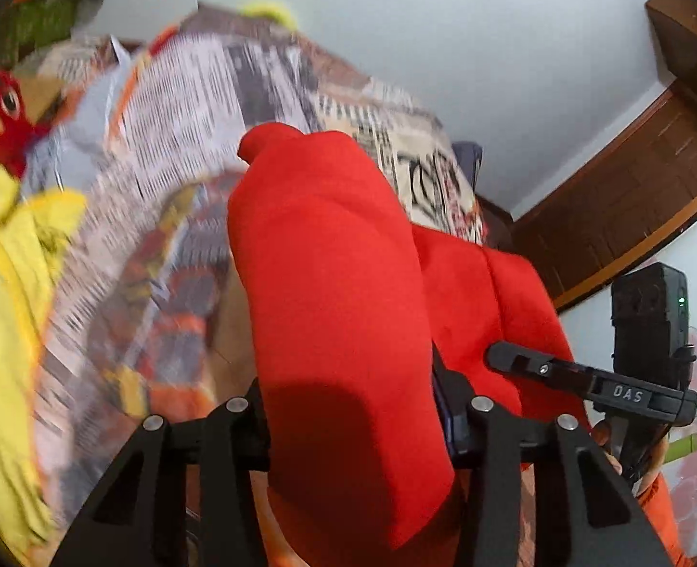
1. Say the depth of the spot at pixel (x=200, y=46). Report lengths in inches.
Approximately 11.1 inches.
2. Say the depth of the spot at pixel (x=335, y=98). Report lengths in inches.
Approximately 18.1 inches.
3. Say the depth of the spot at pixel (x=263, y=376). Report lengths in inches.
Approximately 3.0 inches.
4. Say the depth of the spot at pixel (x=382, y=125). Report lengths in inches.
Approximately 18.8 inches.
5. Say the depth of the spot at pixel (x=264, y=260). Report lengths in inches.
Approximately 3.6 inches.
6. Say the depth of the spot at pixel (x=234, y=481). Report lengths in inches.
Approximately 2.1 inches.
